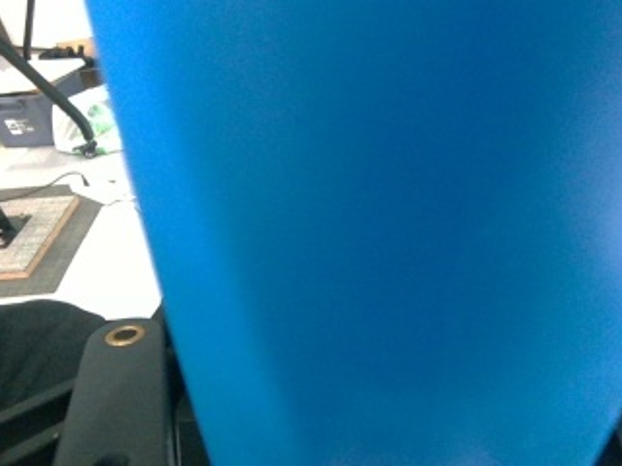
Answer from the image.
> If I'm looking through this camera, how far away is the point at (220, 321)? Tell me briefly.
Depth: 5.7cm.
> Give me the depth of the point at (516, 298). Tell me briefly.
About 5.0cm from the camera.
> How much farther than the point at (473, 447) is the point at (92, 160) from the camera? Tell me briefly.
180.5cm behind.
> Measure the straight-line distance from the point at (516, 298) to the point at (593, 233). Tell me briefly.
1.1cm
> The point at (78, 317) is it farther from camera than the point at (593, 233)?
Yes.
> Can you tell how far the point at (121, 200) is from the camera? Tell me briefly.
The depth is 156.4cm.
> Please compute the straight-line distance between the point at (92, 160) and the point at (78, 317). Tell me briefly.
That's roughly 174.7cm.
